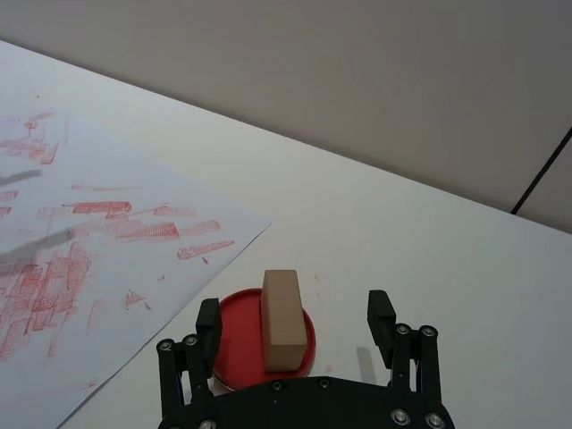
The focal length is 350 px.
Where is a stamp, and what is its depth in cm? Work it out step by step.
Location: (284, 320)
Endpoints: (281, 270), (286, 371)
Span in pixels = √((286 − 281)² + (371 − 270)²) = 101 px
True span ≈ 5.4 cm
Distance = focal length × true span / span in pixels = 350 × 5.4 / 101 = 18.7 cm
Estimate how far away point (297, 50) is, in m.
0.36
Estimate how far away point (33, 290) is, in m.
0.22
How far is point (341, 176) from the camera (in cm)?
35.3
